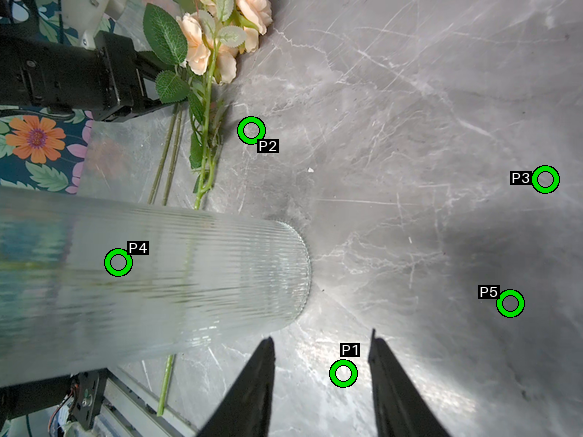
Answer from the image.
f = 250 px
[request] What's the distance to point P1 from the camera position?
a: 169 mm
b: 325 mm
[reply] a: 169 mm
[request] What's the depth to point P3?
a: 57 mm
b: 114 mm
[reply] b: 114 mm
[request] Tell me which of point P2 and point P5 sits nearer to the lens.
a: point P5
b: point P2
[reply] a: point P5
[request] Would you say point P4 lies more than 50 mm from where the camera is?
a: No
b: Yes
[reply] b: Yes
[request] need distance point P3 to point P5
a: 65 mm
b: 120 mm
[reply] a: 65 mm
